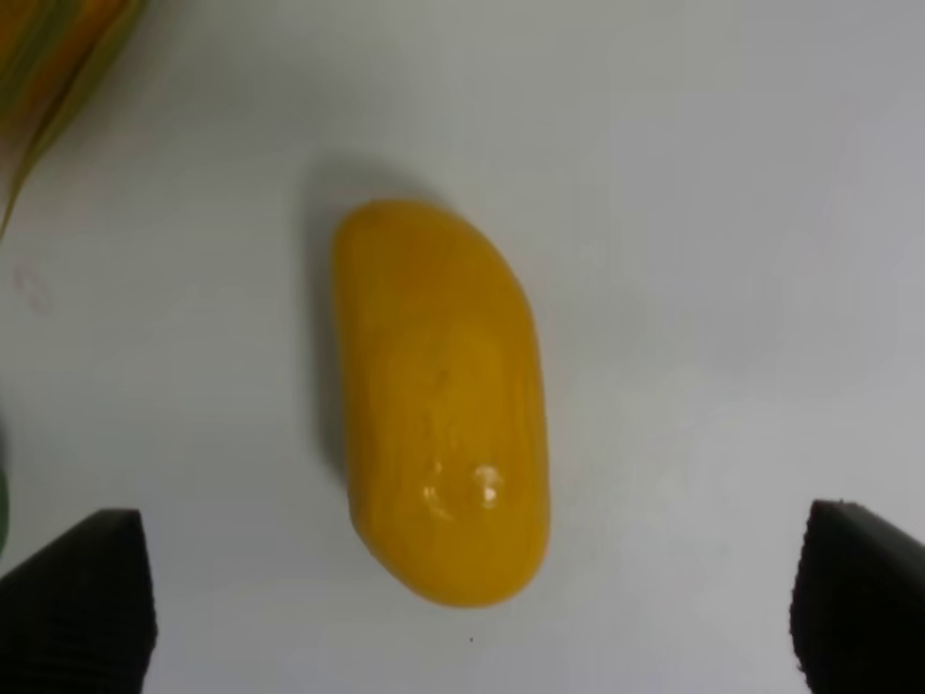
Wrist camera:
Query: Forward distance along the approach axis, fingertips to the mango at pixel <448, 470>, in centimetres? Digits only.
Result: 10.6
